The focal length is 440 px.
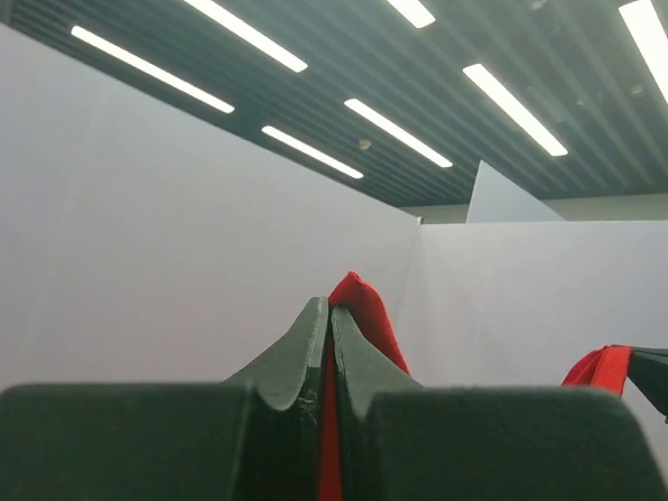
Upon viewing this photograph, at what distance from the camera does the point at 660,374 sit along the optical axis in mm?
453

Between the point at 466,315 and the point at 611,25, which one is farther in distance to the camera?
the point at 611,25

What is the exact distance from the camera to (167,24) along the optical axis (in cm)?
280.2

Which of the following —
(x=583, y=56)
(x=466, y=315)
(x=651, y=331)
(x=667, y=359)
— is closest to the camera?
(x=667, y=359)

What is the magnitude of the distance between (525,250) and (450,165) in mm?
3090

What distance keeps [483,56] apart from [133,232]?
252.1cm

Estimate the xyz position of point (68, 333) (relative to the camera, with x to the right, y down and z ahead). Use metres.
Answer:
(-0.435, 0.136, 0.710)

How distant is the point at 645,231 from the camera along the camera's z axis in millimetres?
810

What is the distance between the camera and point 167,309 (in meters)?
0.812

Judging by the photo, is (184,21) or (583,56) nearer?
(583,56)

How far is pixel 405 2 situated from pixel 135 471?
2.641 meters

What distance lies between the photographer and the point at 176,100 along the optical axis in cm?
359.2

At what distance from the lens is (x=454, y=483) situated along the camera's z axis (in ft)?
0.093

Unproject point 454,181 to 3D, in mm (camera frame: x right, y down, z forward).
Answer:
(1141, -657, 4177)

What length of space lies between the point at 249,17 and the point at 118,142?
88.27 inches

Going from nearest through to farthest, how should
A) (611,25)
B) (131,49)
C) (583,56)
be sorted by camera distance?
(611,25), (583,56), (131,49)

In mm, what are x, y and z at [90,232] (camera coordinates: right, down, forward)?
(-410, -30, 732)

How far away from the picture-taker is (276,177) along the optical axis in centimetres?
96.1

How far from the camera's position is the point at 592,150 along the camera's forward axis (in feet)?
10.889

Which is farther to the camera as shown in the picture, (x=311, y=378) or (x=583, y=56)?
(x=583, y=56)

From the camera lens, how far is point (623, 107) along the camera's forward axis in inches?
111.59

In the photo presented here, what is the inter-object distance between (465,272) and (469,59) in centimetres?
209.1

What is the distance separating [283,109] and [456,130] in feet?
4.522
